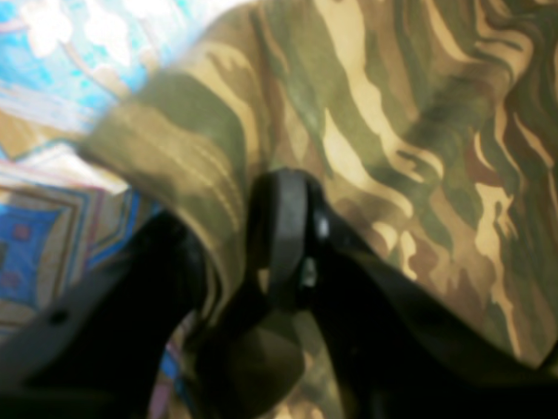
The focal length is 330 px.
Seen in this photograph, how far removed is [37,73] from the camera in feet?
0.391

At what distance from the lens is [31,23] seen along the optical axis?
4.72 inches

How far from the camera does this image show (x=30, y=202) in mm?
114

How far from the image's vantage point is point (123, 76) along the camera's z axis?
13.4 centimetres

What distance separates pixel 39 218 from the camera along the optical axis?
115 millimetres

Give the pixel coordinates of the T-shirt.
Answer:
(405, 112)

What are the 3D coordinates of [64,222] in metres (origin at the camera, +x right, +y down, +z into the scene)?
(-0.082, 0.005, 0.119)

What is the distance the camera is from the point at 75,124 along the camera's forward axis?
12.3 centimetres

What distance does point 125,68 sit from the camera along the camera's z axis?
5.30 inches

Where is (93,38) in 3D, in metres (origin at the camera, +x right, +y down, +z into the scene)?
(-0.076, -0.070, 0.130)

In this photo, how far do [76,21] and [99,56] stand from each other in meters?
0.016

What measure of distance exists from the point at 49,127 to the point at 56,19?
0.044 m

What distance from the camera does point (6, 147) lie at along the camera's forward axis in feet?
0.368
